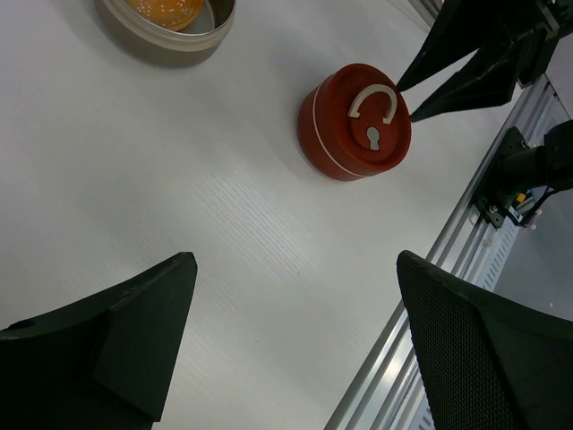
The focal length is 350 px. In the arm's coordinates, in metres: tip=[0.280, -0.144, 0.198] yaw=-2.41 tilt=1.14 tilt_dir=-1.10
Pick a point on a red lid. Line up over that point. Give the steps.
Red lid: at (361, 127)
Spot straight below the gripper: (195, 274)
Gap right in the picture ≈ 0.145 m
Gap up in the picture ≈ 0.145 m
Picture right, in the arm's axes = (cos(yaw), sin(yaw)) = (cos(-2.41), sin(-2.41)) = (-0.744, -0.668)
Picture up, in the arm's axes = (-sin(yaw), cos(yaw)) = (0.668, -0.744)
Move = gap right * picture right + gap up * picture up = 0.145 * (-0.744, -0.668) + 0.145 * (0.668, -0.744) = (-0.011, -0.205) m
New position = tip + move = (0.280, -0.144) + (-0.011, -0.205) = (0.269, -0.349) m
Length of the move = sqrt((-0.011)^2 + (-0.205)^2) = 0.205 m
Lined up before the move (within 0.02 m)? 0.205 >= 0.02, so no
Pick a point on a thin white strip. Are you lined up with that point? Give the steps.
Thin white strip: at (327, 152)
Spot straight below the gripper: (195, 274)
Gap right in the picture ≈ 0.118 m
Gap up in the picture ≈ 0.122 m
Picture right, in the arm's axes = (cos(yaw), sin(yaw)) = (cos(-2.41), sin(-2.41)) = (-0.744, -0.668)
Picture up, in the arm's axes = (-sin(yaw), cos(yaw)) = (0.668, -0.744)
Move = gap right * picture right + gap up * picture up = 0.118 * (-0.744, -0.668) + 0.122 * (0.668, -0.744) = (-0.006, -0.170) m
New position = tip + move = (0.280, -0.144) + (-0.006, -0.170) = (0.274, -0.314) m
Length of the move = sqrt((-0.006)^2 + (-0.170)^2) = 0.170 m
Lined up (within 0.02 m)? 0.170 >= 0.02, so no
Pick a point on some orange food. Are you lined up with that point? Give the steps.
Orange food: at (174, 15)
Spot straight below the gripper: (195, 274)
Gap right in the picture ≈ -0.039 m
Gap up in the picture ≈ 0.212 m
Picture right, in the arm's axes = (cos(yaw), sin(yaw)) = (cos(-2.41), sin(-2.41)) = (-0.744, -0.668)
Picture up, in the arm's axes = (-sin(yaw), cos(yaw)) = (0.668, -0.744)
Move = gap right * picture right + gap up * picture up = -0.039 * (-0.744, -0.668) + 0.212 * (0.668, -0.744) = (0.171, -0.132) m
New position = tip + move = (0.280, -0.144) + (0.171, -0.132) = (0.451, -0.276) m
Length of the move = sqrt(0.171^2 + (-0.132)^2) = 0.216 m
Lined up (within 0.02 m)? 0.216 >= 0.02, so no
